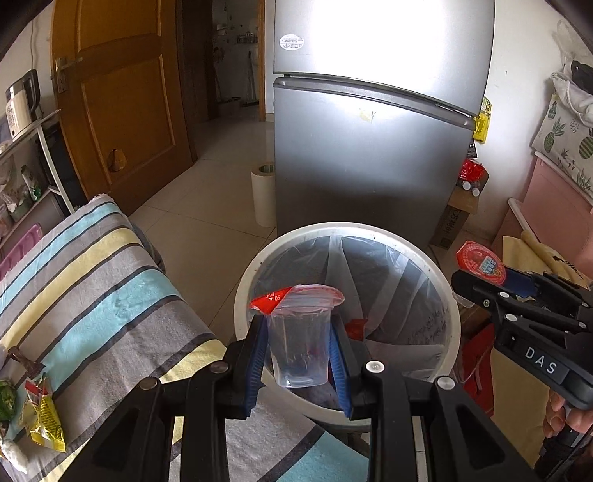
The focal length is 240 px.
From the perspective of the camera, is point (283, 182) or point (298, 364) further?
point (283, 182)

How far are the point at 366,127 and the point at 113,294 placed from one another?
0.539 meters

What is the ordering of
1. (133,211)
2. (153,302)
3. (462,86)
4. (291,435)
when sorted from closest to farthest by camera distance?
(291,435) < (153,302) < (462,86) < (133,211)

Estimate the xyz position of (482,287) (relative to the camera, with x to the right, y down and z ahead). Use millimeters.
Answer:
(121, 28, 119)

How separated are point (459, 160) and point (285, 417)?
56.8cm

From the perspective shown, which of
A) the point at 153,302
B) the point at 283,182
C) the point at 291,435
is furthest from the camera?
the point at 283,182

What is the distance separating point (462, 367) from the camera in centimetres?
53.1

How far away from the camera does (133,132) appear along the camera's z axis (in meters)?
0.957

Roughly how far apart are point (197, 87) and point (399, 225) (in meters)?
2.657

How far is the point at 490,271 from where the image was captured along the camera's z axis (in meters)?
0.136

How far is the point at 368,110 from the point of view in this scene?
0.451 meters

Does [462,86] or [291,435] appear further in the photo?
[462,86]

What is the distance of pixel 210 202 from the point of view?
115.9 cm

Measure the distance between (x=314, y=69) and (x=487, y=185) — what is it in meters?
0.941

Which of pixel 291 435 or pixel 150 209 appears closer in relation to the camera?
pixel 291 435

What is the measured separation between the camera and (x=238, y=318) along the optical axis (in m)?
0.213

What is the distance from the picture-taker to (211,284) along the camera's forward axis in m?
0.804

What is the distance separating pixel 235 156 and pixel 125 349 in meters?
1.636

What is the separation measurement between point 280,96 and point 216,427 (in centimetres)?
61.3

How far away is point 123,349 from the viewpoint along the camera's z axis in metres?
0.138

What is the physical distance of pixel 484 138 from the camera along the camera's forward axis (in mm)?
676

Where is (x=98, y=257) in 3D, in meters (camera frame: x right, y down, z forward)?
(-0.230, 0.014, 0.208)

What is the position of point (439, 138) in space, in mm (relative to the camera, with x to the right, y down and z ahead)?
(307, -229, 418)
